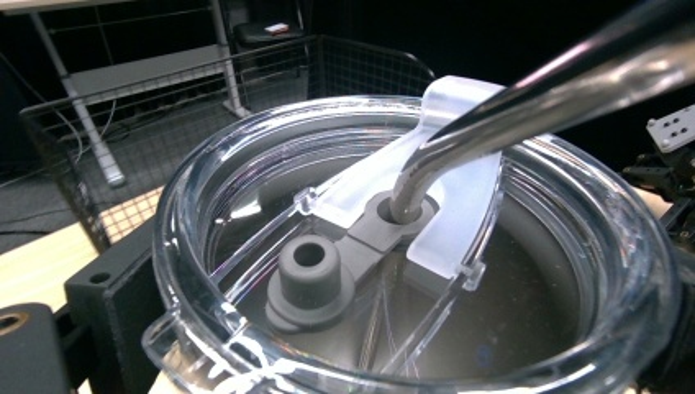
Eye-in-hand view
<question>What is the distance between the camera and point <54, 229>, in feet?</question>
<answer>That's 4.4ft.</answer>
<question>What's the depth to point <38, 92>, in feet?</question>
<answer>5.2ft, roughly.</answer>
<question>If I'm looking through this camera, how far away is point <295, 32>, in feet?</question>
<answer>Estimated at 6.7ft.</answer>
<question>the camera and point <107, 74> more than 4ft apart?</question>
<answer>Yes.</answer>
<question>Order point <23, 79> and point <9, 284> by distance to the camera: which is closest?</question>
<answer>I'd say point <9, 284>.</answer>
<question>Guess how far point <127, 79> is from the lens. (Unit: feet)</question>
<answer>Estimated at 5.6ft.</answer>
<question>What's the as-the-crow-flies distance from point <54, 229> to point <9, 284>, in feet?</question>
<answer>Approximately 4.1ft.</answer>
